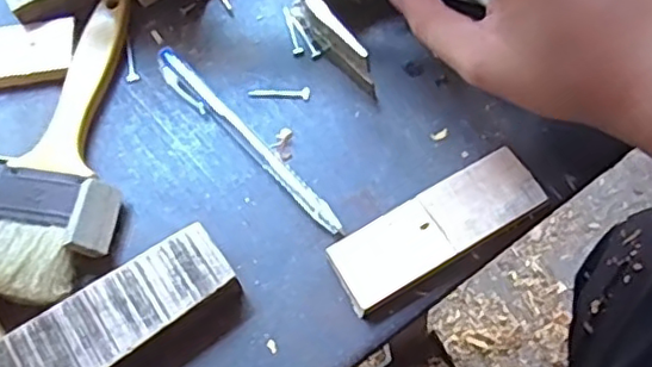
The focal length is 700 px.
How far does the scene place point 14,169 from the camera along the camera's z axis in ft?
1.11

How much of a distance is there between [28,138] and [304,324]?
0.17 m

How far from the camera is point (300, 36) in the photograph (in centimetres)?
36.1

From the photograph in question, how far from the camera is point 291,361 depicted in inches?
11.69

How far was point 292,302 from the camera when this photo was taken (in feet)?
1.01

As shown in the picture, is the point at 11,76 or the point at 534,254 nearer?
the point at 11,76

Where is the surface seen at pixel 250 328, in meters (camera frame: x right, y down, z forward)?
(-0.033, 0.063, 0.305)

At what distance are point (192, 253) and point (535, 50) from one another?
16.3cm

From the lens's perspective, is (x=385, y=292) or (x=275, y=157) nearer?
(x=385, y=292)

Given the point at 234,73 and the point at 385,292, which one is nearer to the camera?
the point at 385,292

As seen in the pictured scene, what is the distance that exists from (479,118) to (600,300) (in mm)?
284

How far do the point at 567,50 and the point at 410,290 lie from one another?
0.12 m

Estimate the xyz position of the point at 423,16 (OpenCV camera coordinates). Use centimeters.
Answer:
(4.4, -7.5, 31.1)

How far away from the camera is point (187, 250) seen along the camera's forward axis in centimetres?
30.1

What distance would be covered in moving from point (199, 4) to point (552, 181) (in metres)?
0.20

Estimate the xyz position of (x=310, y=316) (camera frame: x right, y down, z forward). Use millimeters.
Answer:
(-7, 57, 303)

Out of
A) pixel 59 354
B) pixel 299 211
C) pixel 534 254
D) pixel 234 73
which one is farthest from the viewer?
pixel 534 254

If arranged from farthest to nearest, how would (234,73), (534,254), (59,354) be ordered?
(534,254)
(234,73)
(59,354)

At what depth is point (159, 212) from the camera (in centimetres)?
33.1

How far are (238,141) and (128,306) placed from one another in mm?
94

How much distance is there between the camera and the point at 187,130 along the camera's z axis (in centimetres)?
34.9

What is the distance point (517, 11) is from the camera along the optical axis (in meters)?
0.26

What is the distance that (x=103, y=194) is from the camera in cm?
32.3
